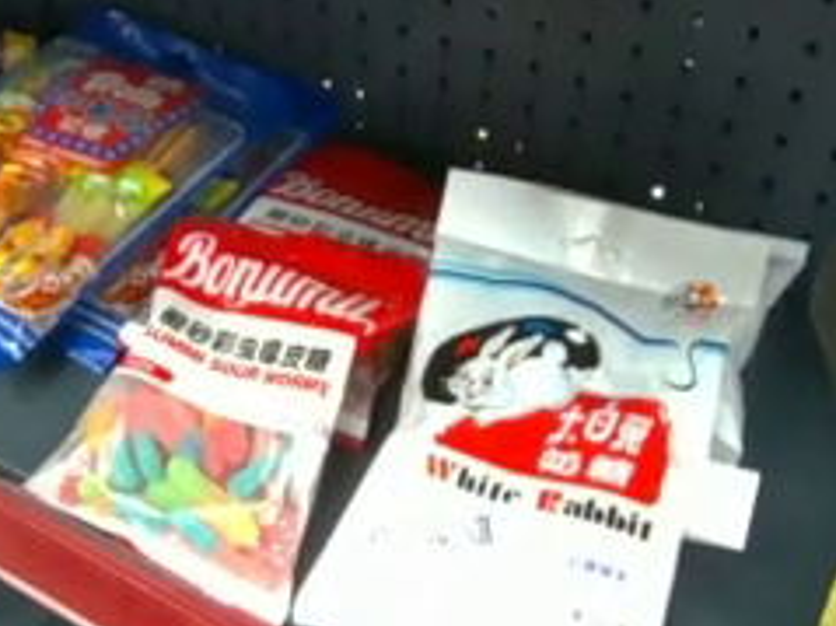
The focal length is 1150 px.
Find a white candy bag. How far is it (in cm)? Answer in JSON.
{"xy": [550, 470], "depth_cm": 43.7}
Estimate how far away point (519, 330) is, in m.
0.471
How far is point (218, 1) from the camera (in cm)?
64.2
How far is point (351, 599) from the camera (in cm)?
43.3
